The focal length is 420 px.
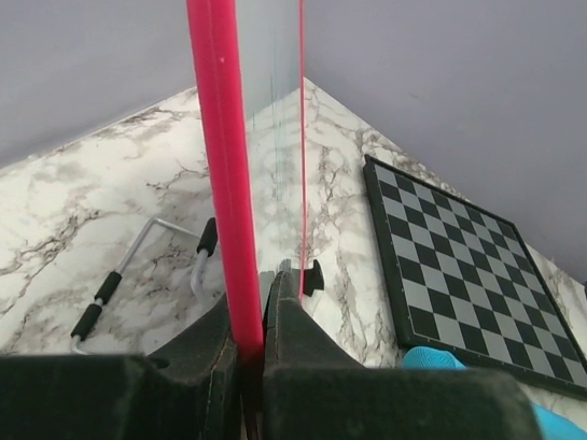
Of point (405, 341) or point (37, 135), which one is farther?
point (405, 341)

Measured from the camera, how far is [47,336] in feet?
0.907

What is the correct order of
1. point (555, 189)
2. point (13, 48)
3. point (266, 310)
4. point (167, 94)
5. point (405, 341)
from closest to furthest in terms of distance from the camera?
point (266, 310) < point (13, 48) < point (405, 341) < point (167, 94) < point (555, 189)

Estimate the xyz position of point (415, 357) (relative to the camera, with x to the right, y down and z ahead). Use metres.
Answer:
(0.113, 0.128, 0.392)

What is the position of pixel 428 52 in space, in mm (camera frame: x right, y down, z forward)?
(230, -287, 735)

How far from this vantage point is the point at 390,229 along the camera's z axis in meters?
0.539

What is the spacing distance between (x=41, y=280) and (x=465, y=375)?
1.093 ft

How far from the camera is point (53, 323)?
283mm

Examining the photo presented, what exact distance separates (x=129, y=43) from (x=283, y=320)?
0.383 m

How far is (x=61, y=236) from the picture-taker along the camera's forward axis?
1.083ft

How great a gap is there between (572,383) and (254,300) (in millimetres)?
581

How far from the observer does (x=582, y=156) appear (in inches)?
28.52

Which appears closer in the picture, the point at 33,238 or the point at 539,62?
the point at 33,238

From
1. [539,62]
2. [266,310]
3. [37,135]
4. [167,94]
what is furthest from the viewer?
[539,62]

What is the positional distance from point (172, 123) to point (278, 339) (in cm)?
45.6

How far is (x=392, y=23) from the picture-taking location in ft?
2.402

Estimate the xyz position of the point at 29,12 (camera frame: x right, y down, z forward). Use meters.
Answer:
(-0.176, -0.139, 0.276)

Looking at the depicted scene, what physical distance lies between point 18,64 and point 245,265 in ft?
1.018

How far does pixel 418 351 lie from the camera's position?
1.302 feet

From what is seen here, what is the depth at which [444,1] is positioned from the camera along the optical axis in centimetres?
68.9

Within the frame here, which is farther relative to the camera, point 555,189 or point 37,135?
point 555,189

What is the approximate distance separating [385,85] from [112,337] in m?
0.664

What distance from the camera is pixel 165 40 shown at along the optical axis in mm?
442
